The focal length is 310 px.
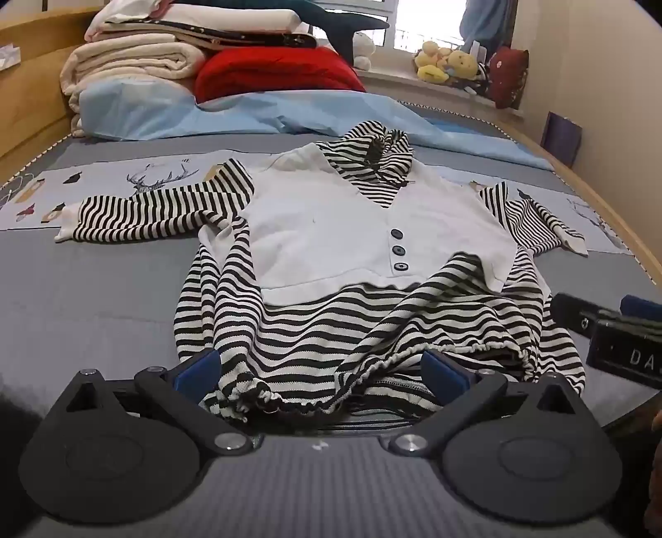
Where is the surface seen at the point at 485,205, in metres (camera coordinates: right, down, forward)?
(0.342, -0.153, 0.568)

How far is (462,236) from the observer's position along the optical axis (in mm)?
485

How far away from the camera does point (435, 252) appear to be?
445 millimetres

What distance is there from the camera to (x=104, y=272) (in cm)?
37.2

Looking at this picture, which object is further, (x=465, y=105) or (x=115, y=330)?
(x=465, y=105)

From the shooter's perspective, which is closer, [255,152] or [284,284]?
[284,284]

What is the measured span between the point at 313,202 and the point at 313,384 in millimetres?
340

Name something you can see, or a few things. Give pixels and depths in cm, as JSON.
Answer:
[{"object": "bed", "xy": [83, 297], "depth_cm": 33.2}]

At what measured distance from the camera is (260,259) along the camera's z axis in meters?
0.377

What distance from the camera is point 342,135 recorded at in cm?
82.3

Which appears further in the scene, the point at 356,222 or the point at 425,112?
the point at 425,112

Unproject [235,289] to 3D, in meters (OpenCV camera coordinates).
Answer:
(-0.093, 0.012, 0.318)

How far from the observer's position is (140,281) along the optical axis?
36.9cm

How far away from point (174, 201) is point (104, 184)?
293 mm

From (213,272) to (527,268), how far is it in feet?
1.465

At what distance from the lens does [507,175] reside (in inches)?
30.81

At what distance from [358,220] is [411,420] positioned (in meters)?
0.327

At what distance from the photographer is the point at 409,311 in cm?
31.6
